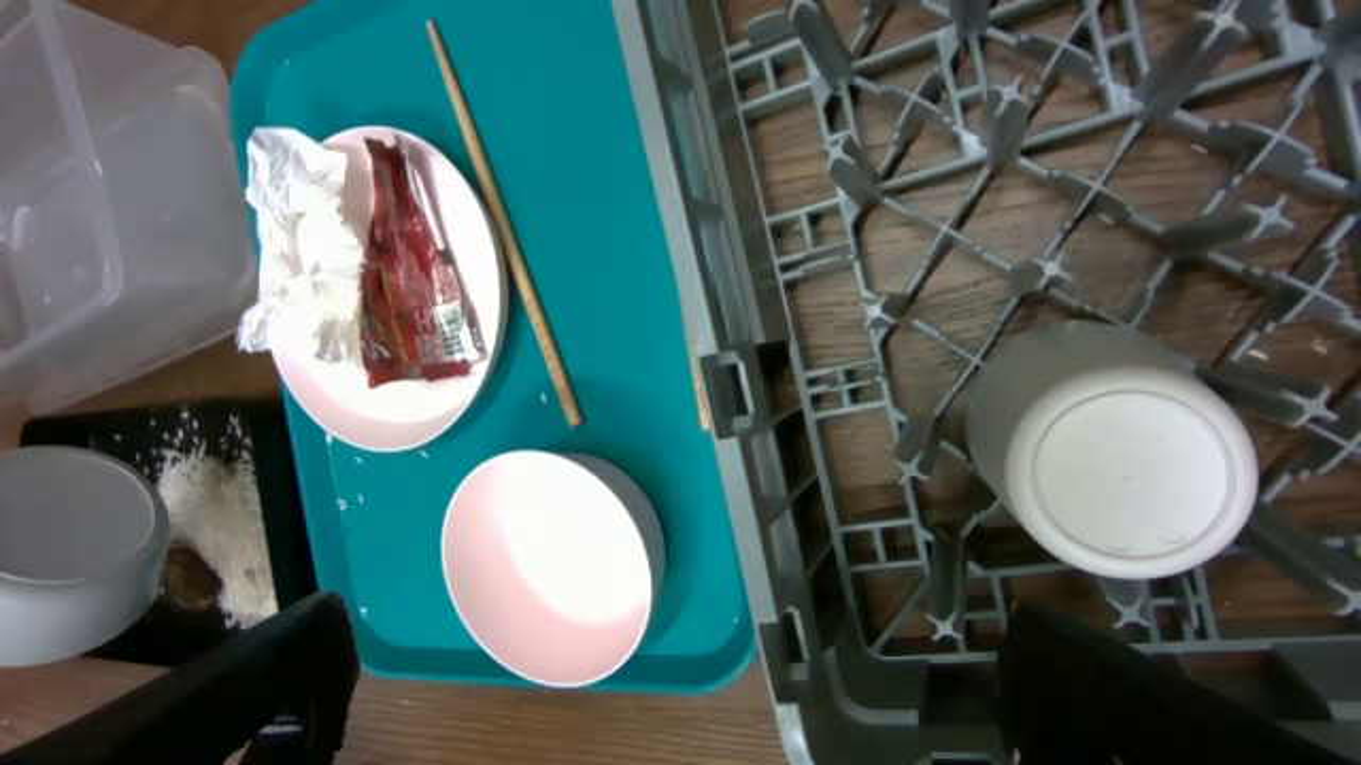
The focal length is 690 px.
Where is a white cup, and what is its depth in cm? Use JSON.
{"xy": [1113, 453], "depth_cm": 17.3}
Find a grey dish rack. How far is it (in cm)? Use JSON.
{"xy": [877, 651], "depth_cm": 30.6}
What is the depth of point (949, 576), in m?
0.26
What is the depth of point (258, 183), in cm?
39.1
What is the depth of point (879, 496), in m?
0.31
